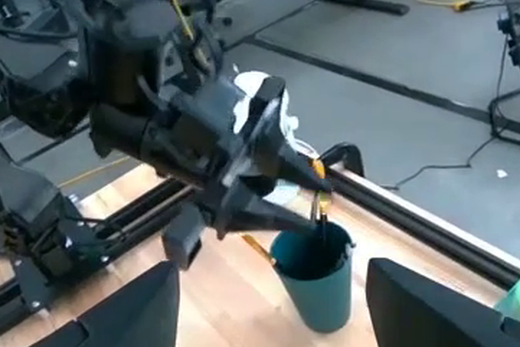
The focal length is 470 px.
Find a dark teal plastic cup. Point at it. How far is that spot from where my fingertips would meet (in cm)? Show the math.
Where the fingertips would meet: at (281, 274), depth ≈ 10.9 cm
Dark teal plastic cup: at (311, 259), depth ≈ 49.8 cm
Forward = object depth - fingertip depth = 49.8 - 10.9 = 38.9 cm
Right of the fingertips ≈ 7.0 cm
Down from the fingertips ≈ 5.0 cm
Straight-line distance = sqrt(forward^2 + right^2 + down^2) = sqrt(38.9^2 + 7.0^2 + 5.0^2) = 39.8 cm
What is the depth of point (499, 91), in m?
2.092
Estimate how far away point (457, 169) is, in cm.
181.2
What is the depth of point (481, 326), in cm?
7.1
